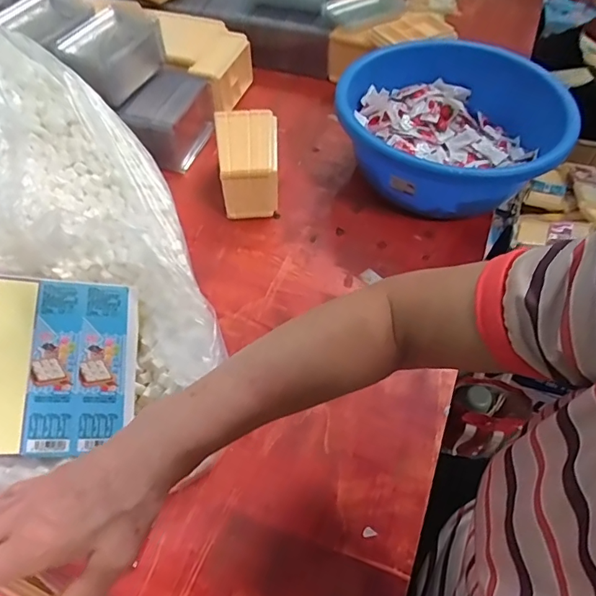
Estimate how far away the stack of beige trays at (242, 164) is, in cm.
68.7
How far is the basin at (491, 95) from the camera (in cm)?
69.9
